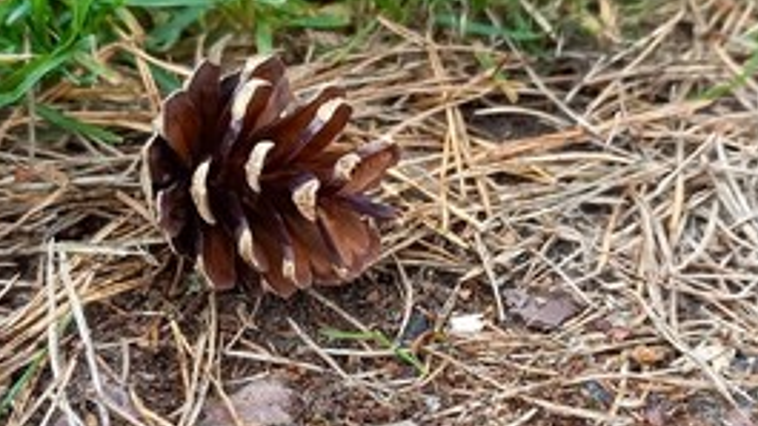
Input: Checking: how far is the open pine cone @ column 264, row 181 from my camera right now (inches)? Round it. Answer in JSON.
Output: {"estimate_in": 16}
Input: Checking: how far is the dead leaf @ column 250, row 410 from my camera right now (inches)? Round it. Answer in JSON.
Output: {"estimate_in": 15}
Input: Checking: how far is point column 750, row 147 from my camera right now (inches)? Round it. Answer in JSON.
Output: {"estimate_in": 18}
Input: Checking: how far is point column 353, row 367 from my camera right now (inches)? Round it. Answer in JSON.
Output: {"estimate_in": 16}
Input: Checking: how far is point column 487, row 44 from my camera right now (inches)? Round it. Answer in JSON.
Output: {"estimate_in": 18}
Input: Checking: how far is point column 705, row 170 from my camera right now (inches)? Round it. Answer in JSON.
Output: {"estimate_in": 17}
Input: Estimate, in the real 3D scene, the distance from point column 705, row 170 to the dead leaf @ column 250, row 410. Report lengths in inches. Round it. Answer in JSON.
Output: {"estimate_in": 4}
